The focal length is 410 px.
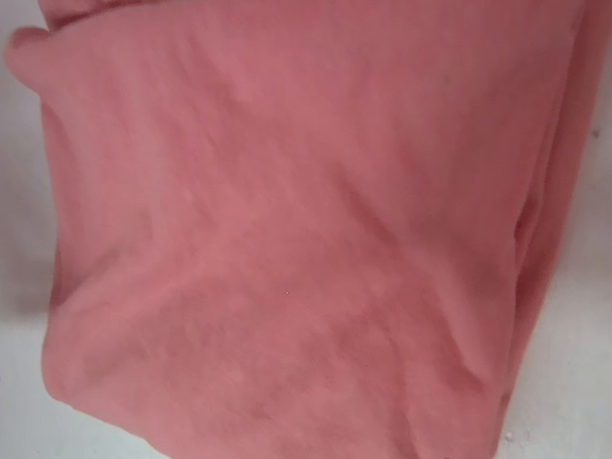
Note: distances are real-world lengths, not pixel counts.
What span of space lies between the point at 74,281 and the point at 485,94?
0.745 ft

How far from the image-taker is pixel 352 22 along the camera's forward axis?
14.2cm

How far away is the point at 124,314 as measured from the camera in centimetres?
20.9

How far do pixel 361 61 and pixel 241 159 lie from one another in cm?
5.7

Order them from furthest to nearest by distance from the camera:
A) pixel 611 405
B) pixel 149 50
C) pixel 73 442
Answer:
pixel 73 442, pixel 149 50, pixel 611 405

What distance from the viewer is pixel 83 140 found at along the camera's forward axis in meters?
0.203

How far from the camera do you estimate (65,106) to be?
0.665 feet

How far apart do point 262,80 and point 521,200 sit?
0.326 feet

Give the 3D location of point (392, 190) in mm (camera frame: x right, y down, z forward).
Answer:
(31, -13, 144)

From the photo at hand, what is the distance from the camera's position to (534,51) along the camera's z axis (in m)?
0.128

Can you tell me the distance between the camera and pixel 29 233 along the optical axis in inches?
11.84

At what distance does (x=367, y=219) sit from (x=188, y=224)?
0.078m

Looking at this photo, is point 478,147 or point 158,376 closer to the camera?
point 478,147

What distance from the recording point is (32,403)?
0.307 meters

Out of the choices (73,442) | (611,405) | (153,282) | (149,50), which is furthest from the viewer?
(73,442)

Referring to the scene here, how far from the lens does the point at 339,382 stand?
154mm

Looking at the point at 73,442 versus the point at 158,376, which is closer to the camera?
the point at 158,376

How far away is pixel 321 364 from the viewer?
0.514ft

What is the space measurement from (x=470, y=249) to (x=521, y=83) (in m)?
0.052

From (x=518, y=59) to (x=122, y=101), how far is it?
0.155 m

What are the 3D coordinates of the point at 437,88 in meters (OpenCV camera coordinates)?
(0.044, -0.044, 0.137)

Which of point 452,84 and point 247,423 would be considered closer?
point 452,84

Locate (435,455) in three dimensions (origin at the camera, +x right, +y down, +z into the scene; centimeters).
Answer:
(4.8, 7.8, 14.4)
